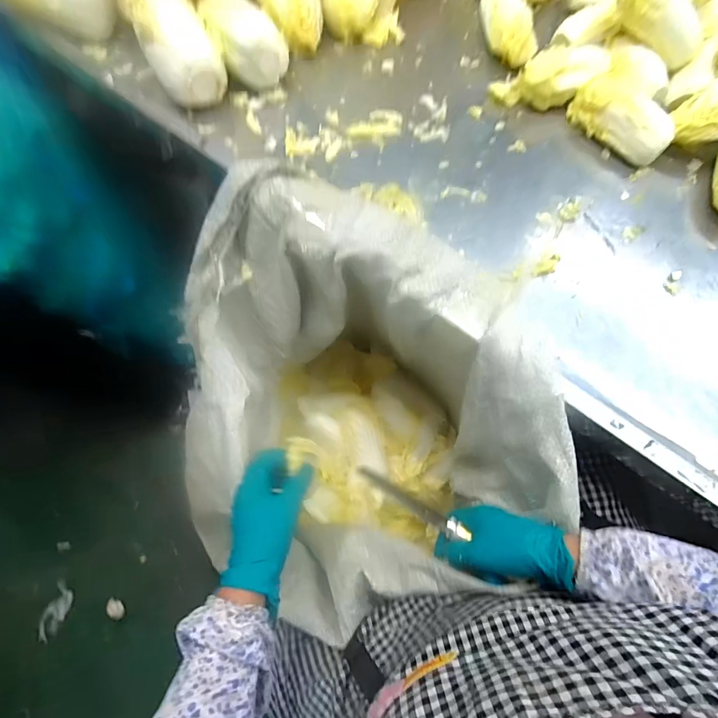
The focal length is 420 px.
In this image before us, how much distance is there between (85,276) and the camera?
37.85 inches

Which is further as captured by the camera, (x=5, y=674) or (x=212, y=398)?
(x=5, y=674)

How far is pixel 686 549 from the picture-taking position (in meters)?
0.325

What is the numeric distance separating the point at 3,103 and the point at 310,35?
0.479 metres

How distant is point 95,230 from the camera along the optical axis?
915mm

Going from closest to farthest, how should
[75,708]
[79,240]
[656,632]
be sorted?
[656,632] → [79,240] → [75,708]

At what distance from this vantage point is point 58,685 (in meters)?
1.073

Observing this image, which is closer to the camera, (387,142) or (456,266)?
(456,266)

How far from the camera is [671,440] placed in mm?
374

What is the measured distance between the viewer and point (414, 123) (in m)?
0.551

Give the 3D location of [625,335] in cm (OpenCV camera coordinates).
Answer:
(27.4, -2.1, 42.5)

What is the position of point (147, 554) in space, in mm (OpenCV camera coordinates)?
(-612, 578, 1200)

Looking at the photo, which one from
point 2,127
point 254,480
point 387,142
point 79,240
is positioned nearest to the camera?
point 254,480

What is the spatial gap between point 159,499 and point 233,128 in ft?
3.560

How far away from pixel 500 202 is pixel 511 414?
0.823 ft

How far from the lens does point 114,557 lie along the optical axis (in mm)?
1183

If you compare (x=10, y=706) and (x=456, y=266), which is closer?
(x=456, y=266)

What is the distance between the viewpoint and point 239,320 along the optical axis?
57.0 centimetres

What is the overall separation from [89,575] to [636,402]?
140.8 cm

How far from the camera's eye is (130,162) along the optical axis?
2.999 ft

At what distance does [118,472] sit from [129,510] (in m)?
0.117

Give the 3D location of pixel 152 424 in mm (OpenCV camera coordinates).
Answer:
(-616, 209, 1288)

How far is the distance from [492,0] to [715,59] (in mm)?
265
